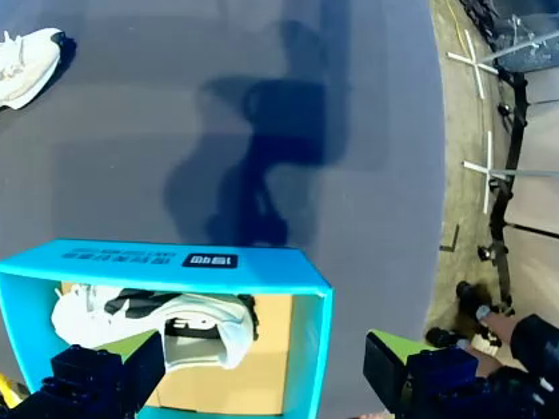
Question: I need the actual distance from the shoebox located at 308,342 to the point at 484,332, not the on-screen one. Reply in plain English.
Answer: The Euclidean distance from the shoebox located at 308,342 to the point at 484,332 measures 1.894m.

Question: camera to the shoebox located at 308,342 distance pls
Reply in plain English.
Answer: The scene depth at the shoebox located at 308,342 is 0.277m.

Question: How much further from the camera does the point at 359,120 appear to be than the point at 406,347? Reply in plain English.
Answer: The front-to-back separation from the point at 406,347 back to the point at 359,120 is 0.279m.

